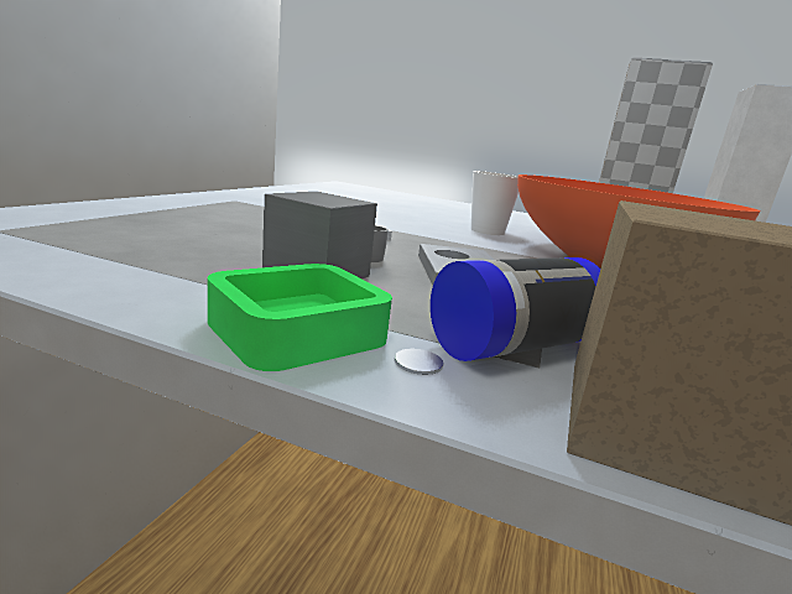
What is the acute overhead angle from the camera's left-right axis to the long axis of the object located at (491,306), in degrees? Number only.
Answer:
30
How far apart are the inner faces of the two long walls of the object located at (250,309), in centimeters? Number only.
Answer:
6
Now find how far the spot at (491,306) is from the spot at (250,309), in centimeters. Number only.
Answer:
11
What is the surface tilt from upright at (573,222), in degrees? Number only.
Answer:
37
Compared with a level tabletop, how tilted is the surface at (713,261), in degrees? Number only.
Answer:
90
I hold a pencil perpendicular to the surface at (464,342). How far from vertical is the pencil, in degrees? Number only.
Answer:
90
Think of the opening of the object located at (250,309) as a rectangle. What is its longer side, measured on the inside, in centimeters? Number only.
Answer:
6
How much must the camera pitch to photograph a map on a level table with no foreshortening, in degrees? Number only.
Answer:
71
